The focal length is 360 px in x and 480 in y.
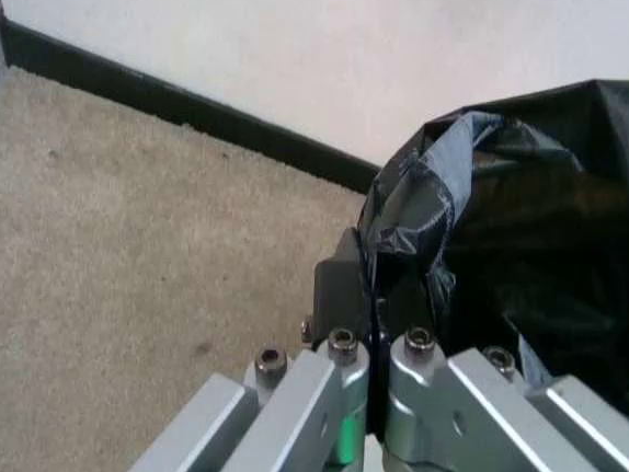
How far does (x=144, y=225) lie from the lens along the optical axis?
0.489 metres

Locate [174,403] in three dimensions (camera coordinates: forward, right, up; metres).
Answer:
(0.383, -0.150, -0.136)

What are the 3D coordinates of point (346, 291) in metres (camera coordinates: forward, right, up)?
(0.112, 0.010, -0.013)

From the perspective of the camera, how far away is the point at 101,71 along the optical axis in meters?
0.578

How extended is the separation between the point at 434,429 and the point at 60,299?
44.4 cm

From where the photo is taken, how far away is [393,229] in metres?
0.116

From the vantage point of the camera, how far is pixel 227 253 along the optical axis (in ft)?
1.669

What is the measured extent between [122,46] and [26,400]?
0.404 m

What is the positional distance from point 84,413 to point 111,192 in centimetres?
23.9

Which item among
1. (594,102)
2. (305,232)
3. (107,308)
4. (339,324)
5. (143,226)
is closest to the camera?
(339,324)

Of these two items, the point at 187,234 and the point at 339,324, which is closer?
the point at 339,324

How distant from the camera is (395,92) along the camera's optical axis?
0.574 metres

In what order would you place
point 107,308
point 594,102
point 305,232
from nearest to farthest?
point 594,102 → point 107,308 → point 305,232

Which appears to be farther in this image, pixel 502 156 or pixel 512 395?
pixel 502 156

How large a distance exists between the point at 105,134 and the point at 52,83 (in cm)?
11.6

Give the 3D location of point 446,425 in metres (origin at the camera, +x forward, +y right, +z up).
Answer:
(0.080, 0.031, -0.033)

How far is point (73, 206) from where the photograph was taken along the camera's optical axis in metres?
0.472

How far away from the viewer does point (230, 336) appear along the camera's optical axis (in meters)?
0.443

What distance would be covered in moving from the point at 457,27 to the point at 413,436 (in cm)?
53.2

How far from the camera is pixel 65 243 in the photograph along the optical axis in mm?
439

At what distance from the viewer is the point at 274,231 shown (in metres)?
0.559

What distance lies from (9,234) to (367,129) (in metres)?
0.505

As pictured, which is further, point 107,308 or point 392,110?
point 392,110
